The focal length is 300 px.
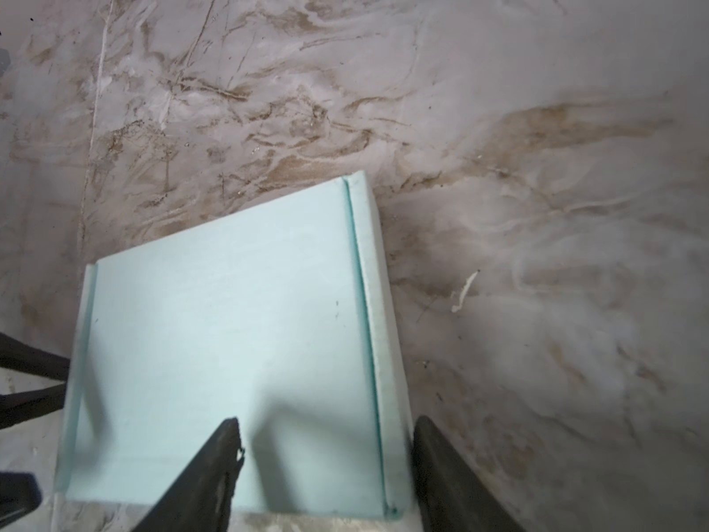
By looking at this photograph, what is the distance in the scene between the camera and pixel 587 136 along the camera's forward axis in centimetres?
13.1

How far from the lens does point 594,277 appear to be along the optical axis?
0.390 ft

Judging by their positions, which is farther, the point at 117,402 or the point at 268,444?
the point at 117,402

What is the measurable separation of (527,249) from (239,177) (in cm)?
15.9

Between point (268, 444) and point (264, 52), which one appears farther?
point (264, 52)

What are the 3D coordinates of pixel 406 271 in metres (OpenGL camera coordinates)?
(0.023, -0.002, -0.139)

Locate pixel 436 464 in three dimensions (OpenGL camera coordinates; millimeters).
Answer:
(20, -46, -77)

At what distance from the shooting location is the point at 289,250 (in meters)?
0.11

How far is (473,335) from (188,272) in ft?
0.41

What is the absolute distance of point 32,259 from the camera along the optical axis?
0.24 metres

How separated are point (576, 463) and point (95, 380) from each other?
196 millimetres

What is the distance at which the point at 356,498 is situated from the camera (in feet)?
0.28

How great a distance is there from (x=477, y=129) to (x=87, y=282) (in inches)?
8.30

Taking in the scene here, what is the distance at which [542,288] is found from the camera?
0.12 metres

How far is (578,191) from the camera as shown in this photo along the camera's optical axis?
12.7 centimetres

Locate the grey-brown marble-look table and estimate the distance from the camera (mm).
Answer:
(551, 185), 130 mm

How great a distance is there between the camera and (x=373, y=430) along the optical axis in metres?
0.09

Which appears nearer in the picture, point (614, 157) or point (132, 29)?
point (614, 157)
